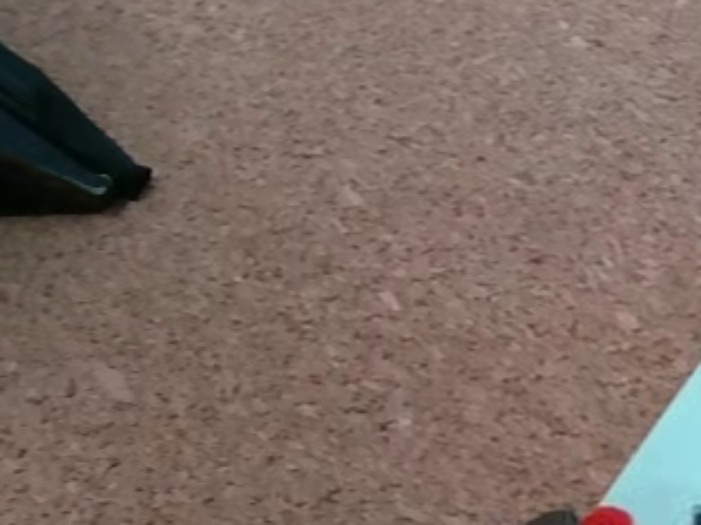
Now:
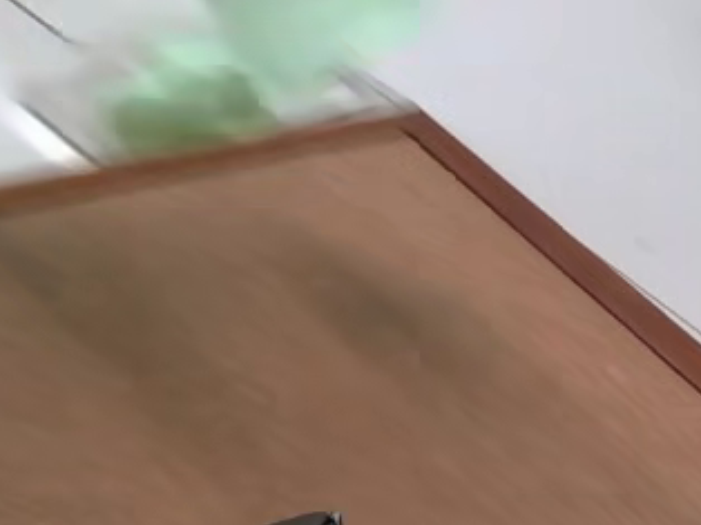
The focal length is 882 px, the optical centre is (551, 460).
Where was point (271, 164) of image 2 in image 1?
out of view
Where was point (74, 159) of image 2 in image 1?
out of view
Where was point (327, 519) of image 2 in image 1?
on the gripper
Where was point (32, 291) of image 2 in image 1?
out of view
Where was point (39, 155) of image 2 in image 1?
out of view
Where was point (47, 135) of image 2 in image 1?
out of view
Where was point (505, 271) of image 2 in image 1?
out of view
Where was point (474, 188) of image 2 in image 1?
out of view
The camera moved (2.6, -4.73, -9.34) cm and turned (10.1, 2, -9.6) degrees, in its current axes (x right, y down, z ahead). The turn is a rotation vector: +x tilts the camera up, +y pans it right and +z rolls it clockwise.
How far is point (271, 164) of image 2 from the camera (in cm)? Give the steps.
Match in image 1: out of view, so can't triangulate
Depth by eye ~ 37.7 cm
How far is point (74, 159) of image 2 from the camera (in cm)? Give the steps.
Match in image 1: out of view, so can't triangulate
Depth by eye ~ 37.2 cm
